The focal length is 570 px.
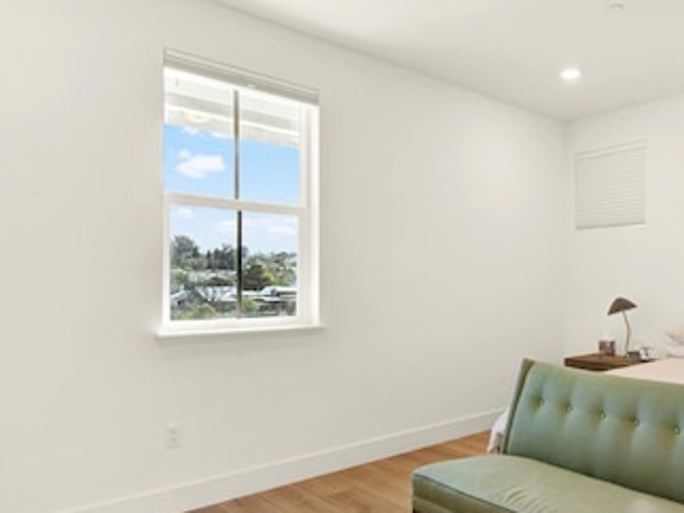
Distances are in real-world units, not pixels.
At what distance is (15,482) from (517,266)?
3.45 meters

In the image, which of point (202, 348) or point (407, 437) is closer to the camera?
point (202, 348)

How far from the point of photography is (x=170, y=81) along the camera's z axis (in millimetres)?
3326

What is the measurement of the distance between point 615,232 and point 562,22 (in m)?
2.02

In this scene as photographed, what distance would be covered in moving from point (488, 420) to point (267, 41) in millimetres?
3046

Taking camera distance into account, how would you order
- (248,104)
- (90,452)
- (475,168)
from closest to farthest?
(90,452) → (248,104) → (475,168)

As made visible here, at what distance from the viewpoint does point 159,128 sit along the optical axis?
3.15m

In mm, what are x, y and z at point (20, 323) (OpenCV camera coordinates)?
(-1325, 302, 2825)

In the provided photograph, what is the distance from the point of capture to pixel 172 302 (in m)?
3.23

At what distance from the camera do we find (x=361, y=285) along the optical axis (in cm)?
374

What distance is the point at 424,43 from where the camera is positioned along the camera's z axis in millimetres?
3564

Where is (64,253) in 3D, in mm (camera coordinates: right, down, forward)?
(-1184, 1, 2917)

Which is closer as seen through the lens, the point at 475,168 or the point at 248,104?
the point at 248,104

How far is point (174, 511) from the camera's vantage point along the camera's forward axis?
3071 mm

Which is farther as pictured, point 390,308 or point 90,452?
point 390,308

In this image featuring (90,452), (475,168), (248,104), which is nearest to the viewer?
(90,452)

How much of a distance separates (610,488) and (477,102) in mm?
3183

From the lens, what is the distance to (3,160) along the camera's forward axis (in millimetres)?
2836

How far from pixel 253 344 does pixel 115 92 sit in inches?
55.2

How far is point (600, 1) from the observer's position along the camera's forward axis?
2827 mm

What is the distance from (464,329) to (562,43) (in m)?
2.08

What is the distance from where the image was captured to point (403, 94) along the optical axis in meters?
3.96

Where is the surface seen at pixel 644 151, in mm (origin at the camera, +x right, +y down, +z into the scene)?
(2427, -853, 4235)
